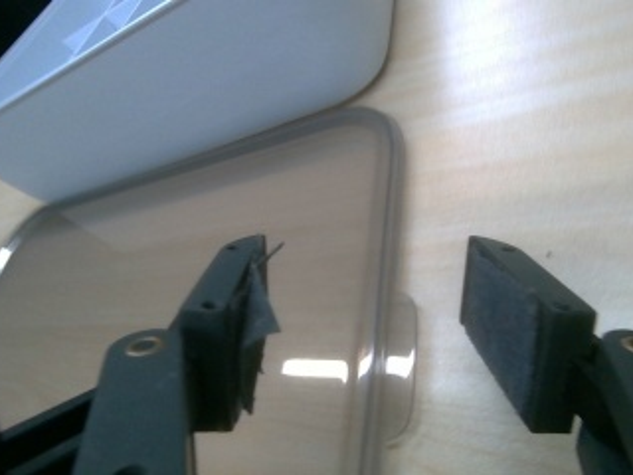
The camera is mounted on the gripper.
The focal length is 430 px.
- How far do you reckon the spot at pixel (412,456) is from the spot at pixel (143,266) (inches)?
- 6.6 inches.
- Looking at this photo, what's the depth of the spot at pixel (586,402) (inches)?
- 2.6 inches.
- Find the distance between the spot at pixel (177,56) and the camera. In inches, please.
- 8.0 inches.
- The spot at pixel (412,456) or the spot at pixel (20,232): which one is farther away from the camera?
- The spot at pixel (20,232).
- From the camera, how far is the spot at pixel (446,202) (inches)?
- 6.3 inches.
